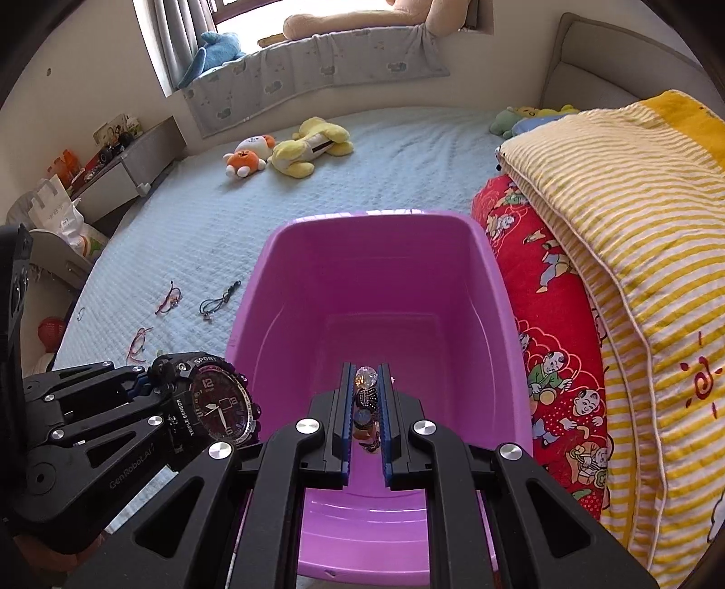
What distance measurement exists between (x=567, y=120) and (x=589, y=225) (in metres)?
0.248

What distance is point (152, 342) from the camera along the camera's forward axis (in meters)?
0.481

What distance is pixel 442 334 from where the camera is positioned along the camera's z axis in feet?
1.372

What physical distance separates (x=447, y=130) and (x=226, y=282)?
0.858 metres

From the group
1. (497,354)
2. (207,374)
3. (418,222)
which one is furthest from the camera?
(418,222)

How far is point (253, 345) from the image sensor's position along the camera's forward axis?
0.868ft

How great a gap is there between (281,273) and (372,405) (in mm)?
248

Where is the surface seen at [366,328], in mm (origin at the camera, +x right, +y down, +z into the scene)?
(4, 29, 443)

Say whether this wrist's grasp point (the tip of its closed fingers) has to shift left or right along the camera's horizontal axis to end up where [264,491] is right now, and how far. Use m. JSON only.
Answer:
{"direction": "left", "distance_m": 0.024}

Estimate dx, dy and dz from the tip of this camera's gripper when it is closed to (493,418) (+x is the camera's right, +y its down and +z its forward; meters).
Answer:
(0.116, 0.062, 0.090)

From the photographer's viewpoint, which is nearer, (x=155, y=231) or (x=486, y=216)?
(x=486, y=216)

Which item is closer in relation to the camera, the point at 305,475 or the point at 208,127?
the point at 305,475

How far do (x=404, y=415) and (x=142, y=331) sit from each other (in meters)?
0.674

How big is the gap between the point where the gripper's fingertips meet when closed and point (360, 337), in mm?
307

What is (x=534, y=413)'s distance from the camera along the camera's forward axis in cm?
19.0

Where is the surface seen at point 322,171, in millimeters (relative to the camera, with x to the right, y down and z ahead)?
(-120, -396, 723)

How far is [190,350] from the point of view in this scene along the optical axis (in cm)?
45.5

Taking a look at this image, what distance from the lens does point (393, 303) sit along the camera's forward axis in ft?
1.408

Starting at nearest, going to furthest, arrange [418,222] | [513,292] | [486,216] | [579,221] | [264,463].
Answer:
[264,463]
[579,221]
[513,292]
[418,222]
[486,216]

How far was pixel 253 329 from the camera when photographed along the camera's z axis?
266mm

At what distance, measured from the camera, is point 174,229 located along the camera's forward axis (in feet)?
2.273

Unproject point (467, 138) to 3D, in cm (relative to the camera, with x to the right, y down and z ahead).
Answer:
(34.8, -57.4, 76.2)

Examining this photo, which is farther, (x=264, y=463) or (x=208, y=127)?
(x=208, y=127)

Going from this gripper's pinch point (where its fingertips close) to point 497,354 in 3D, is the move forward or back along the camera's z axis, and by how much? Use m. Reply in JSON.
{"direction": "forward", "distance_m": 0.096}

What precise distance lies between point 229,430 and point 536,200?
353 mm

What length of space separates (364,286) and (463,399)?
21.0 cm

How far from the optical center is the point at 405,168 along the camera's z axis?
0.683 metres
